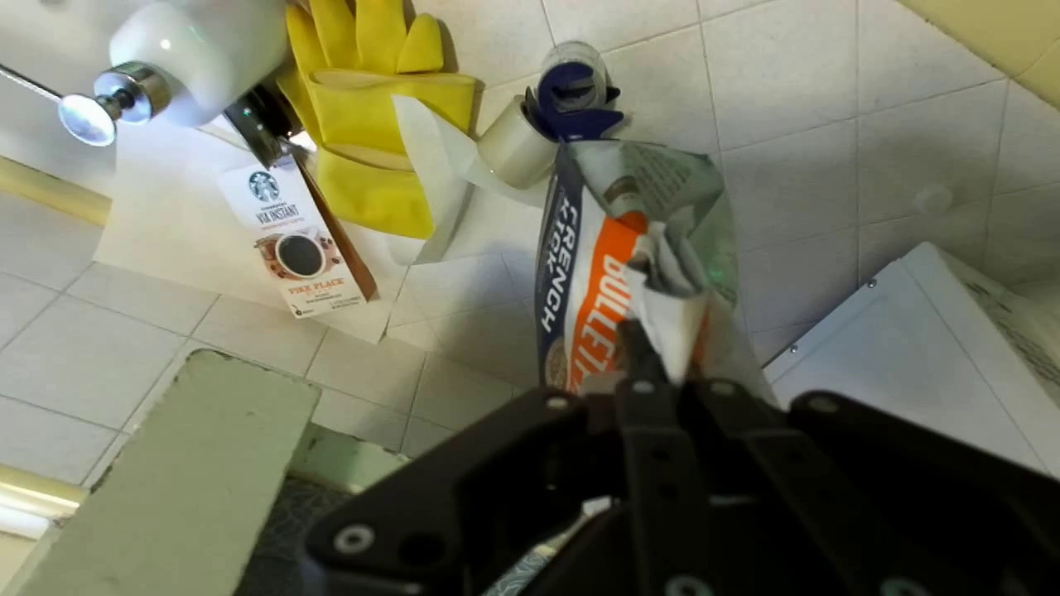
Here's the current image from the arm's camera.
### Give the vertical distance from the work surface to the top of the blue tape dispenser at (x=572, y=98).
It reaches 5.8 centimetres.

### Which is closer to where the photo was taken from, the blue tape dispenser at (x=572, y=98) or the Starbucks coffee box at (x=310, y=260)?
That's the blue tape dispenser.

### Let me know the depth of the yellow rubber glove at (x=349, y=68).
Approximately 44.7 centimetres.

